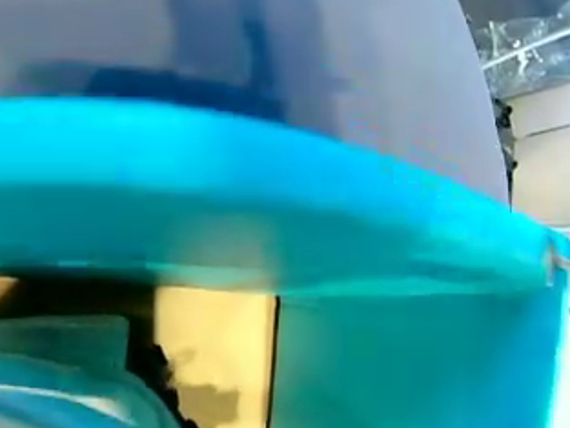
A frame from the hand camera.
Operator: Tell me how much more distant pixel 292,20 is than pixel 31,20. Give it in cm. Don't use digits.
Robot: seven centimetres
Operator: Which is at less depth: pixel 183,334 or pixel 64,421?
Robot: pixel 64,421
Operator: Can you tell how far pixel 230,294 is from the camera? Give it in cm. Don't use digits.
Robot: seventeen centimetres
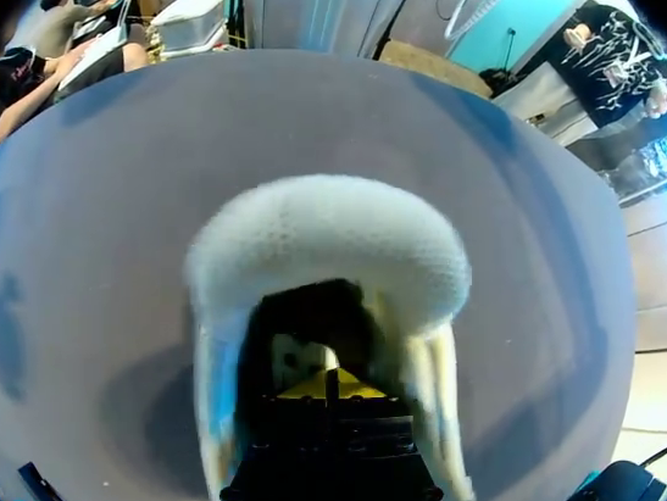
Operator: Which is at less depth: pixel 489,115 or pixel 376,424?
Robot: pixel 376,424
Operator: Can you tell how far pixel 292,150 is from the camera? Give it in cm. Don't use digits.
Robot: seventeen centimetres
